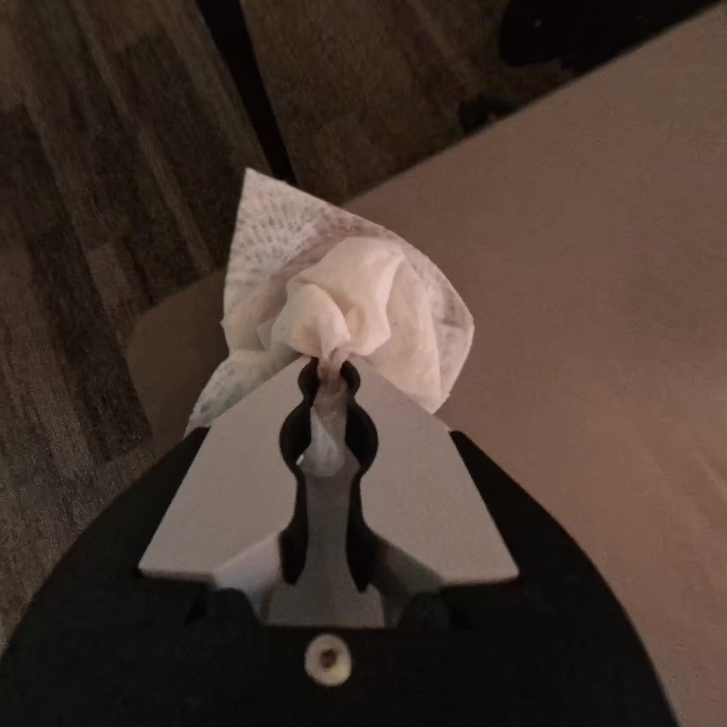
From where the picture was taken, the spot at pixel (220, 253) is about 944 millimeters away.
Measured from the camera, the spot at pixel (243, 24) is 371 millimeters away.
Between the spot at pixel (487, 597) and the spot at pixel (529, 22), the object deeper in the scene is the spot at pixel (529, 22).
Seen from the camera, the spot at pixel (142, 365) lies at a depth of 164 millimeters.
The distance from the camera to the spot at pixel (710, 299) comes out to 158 millimeters.
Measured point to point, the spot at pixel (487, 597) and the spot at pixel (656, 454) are 123 millimeters apart.
